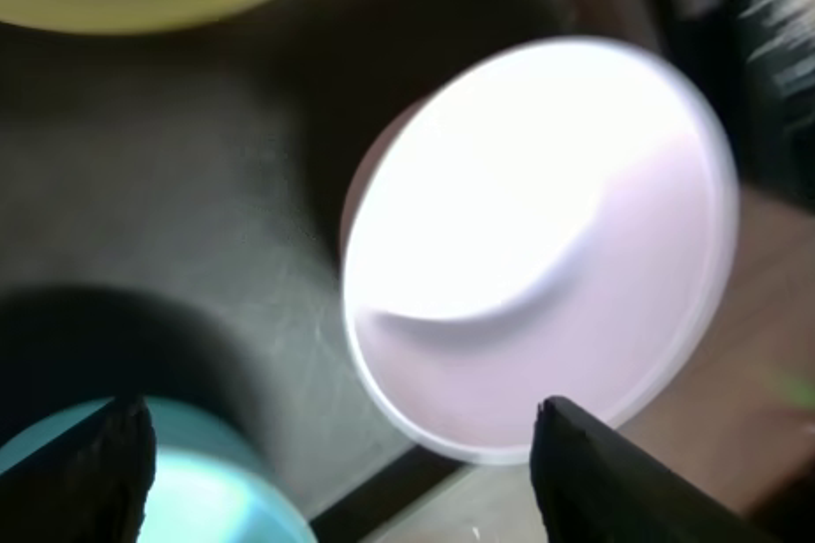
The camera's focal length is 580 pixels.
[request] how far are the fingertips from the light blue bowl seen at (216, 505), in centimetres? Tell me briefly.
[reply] That's about 13.3 cm.
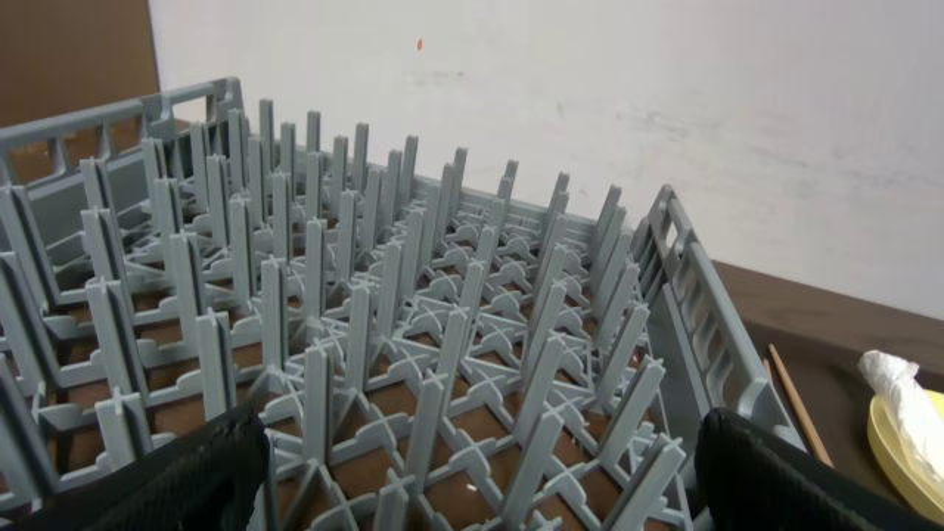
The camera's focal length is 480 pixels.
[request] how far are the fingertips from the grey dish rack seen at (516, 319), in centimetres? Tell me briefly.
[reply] That's about 30.2 cm.
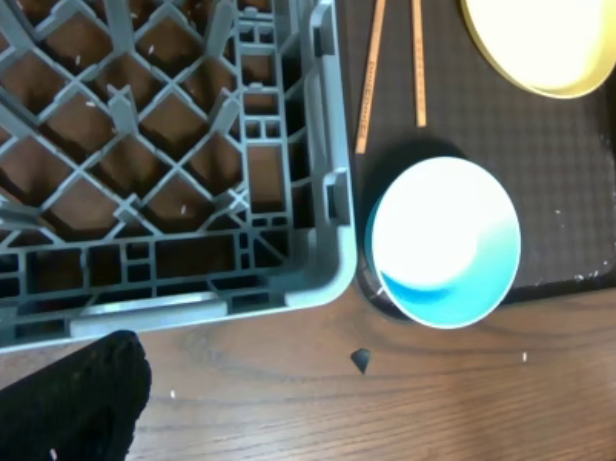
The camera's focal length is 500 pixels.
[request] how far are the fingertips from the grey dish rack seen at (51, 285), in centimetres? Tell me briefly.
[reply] That's about 27.0 cm.
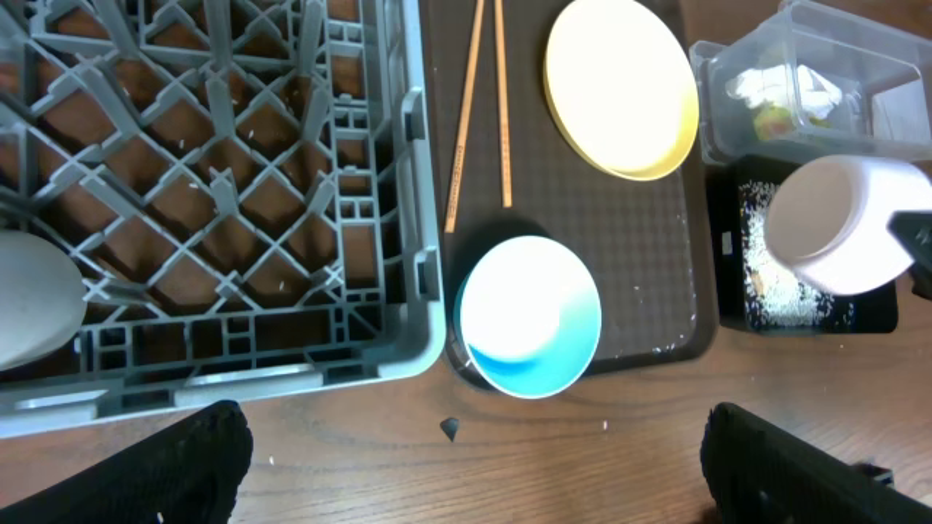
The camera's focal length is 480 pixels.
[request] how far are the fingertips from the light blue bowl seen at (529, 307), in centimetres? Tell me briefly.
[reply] That's about 30.7 cm.
